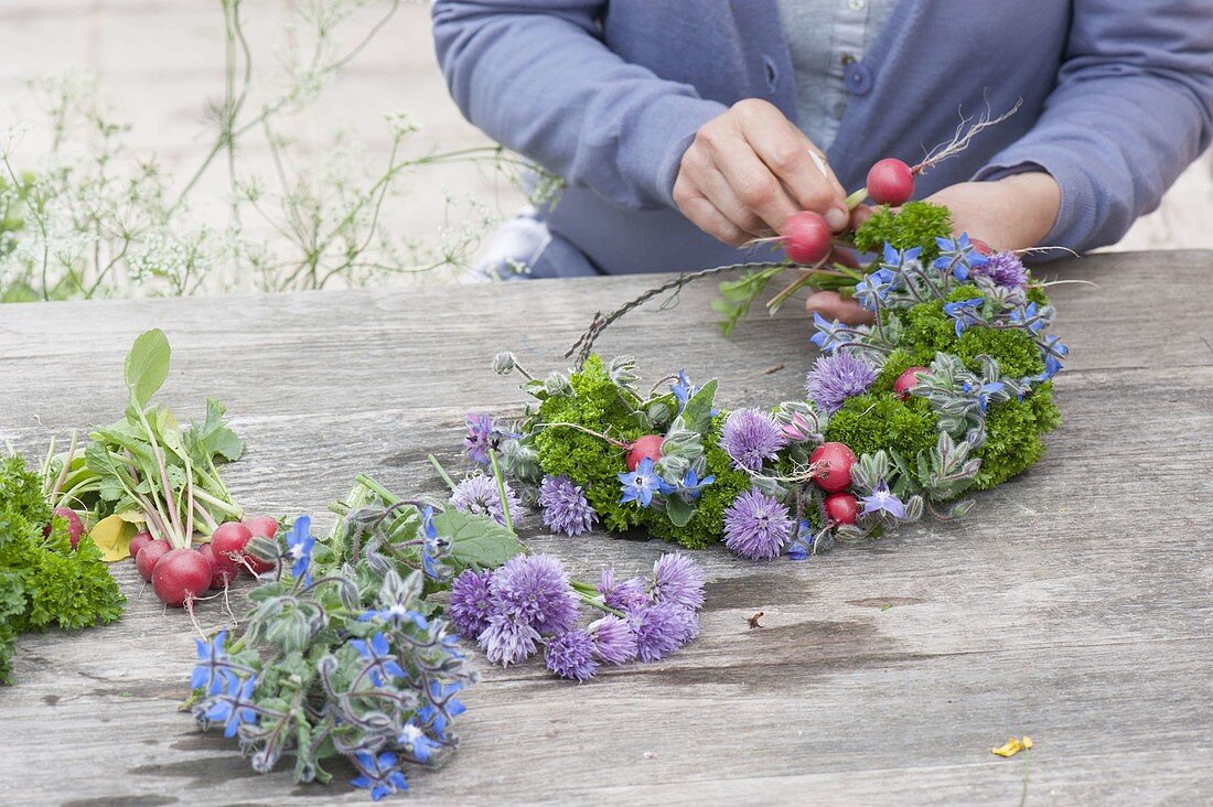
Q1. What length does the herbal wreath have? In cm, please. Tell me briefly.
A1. Approximately 33.7 centimetres.

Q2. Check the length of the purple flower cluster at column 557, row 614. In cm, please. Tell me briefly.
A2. Roughly 13.0 centimetres.

